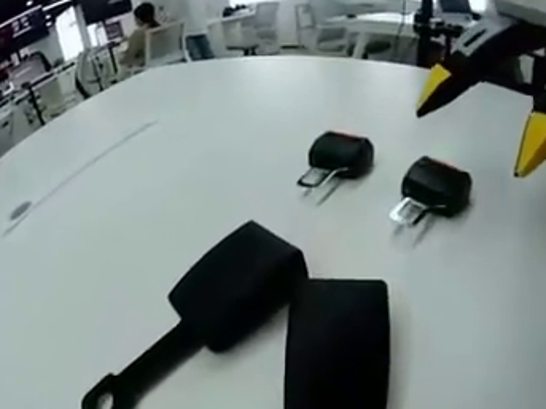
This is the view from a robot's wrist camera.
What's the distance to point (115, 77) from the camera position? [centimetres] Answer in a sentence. Point (115, 77) lies at roughly 276.8 cm from the camera.
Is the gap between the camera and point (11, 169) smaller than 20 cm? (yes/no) No.
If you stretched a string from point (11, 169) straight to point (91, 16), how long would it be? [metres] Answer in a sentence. From point (11, 169) to point (91, 16) it is 3.139 m.
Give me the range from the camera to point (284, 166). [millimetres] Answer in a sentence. The range from the camera to point (284, 166) is 335 mm.
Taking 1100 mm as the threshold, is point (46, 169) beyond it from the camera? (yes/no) No.
